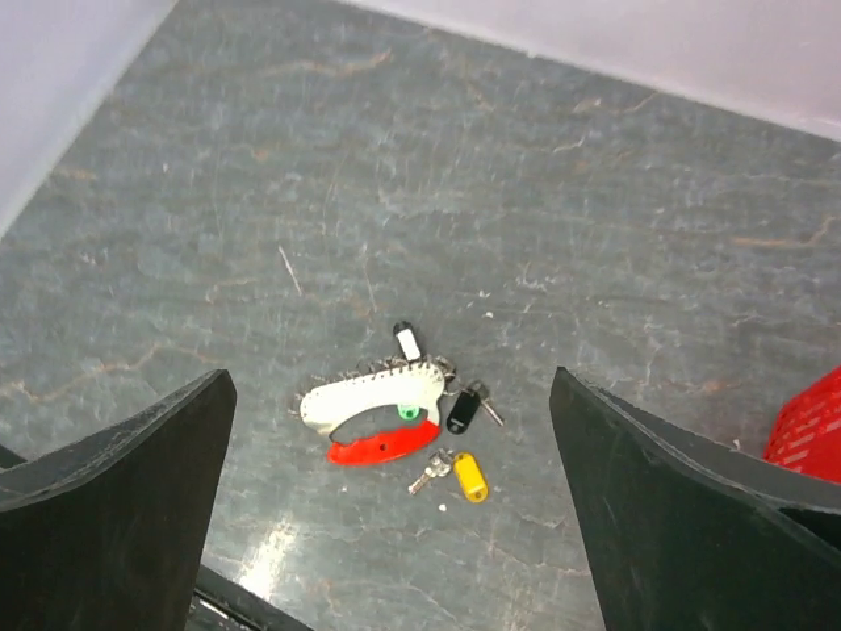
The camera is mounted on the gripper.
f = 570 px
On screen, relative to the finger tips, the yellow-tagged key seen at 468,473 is lower.
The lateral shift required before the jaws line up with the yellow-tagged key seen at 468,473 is 7.2 centimeters right.
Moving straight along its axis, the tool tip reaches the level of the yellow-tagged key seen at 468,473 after 14.9 centimeters.
